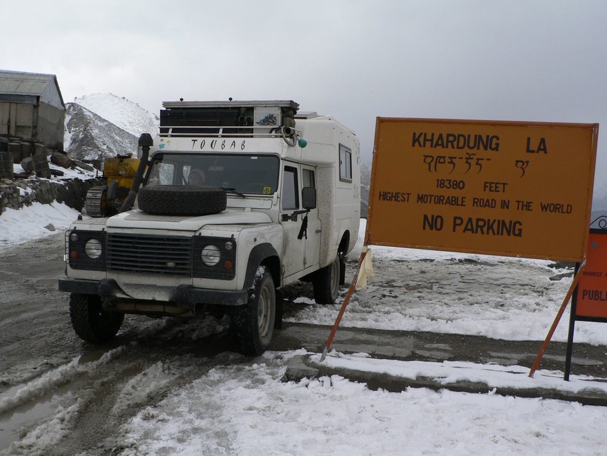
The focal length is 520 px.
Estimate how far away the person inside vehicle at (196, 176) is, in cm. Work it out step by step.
Edges: (187, 177), (205, 177)
Real size ≈ 20.4 cm
Size in the image = 205 - 187 = 18 px
Distance = focal length * real size / size in the image = 520 * 20.4 / 18 = 589.3 cm
